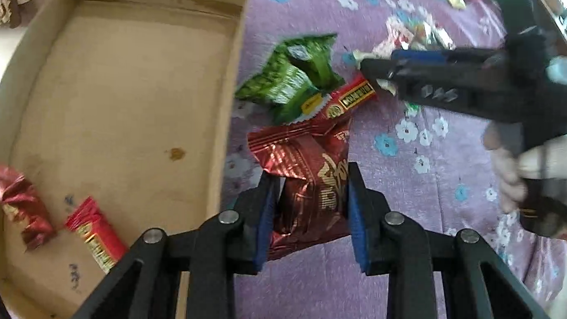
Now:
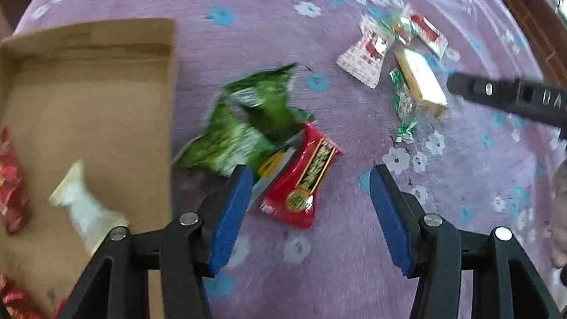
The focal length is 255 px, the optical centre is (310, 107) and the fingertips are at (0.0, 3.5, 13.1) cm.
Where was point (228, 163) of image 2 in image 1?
[281, 92]
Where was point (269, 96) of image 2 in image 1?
[316, 53]
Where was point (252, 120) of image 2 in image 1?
[301, 68]
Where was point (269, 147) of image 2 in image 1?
[312, 87]
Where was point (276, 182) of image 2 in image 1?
[314, 120]
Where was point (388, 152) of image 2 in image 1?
[400, 123]
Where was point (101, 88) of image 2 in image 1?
[168, 30]
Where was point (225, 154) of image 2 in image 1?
[279, 86]
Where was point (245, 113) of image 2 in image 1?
[296, 63]
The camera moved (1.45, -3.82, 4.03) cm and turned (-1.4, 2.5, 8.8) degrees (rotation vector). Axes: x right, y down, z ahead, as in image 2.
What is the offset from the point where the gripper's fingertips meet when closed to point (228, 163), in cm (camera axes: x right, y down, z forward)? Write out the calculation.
In image 1: (281, 92)
Lens distortion: small
Corrected for the turn = (281, 92) rotated by (1.4, -2.5, -8.8) degrees = (267, 91)
Disparity in y = 91 − 163 = -72 px
Pixels from centre = 91 − 107 = -16 px
Depth = (focal length × move down − pixels from centre × move ahead) / disparity = (255 × (-3.82) − (-16) × 4.03) / (-72) = (-974.1 − (-64.48)) / (-72) = -909.62 / (-72) = 12.6 cm
Right of the camera ≈ -4.3 cm
Down from the camera ≈ 2.9 cm
From the fingertips = (right, down, depth) − fingertips = (-4.3, 2.9, 12.6) − (0.0, 3.5, 13.1) = (-4.3, -0.6, -0.5) cm
If I closed now, would that point be between the fingertips? maybe
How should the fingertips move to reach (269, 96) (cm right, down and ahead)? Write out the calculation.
In image 1: (316, 53)
Lens distortion: small
Corrected for the turn = (316, 53) rotated by (1.4, -2.5, -8.8) degrees = (296, 47)
Disparity in y = 47 − 96 = -49 px
Pixels from centre = 47 − 107 = -60 px
Depth = (focal length × move down − pixels from centre × move ahead) / disparity = (255 × (-3.82) − (-60) × 4.03) / (-49) = (-974.1 − (-241.8)) / (-49) = -732.3 / (-49) = 14.9 cm
Right of the camera = (x − centre x) × depth / focal length = (269 − 310) × 14.9 / 255 = -2.4 cm
Down from the camera = (y − centre y) × depth / focal length = (96 − 107) × 14.9 / 255 = -0.6 cm
From the fingertips = (right, down, depth) − fingertips = (-2.4, -0.6, 14.9) − (0.0, 3.5, 13.1) = (-2.4, -4.1, 1.8) cm
If I closed now, would that point be between the fingertips? no
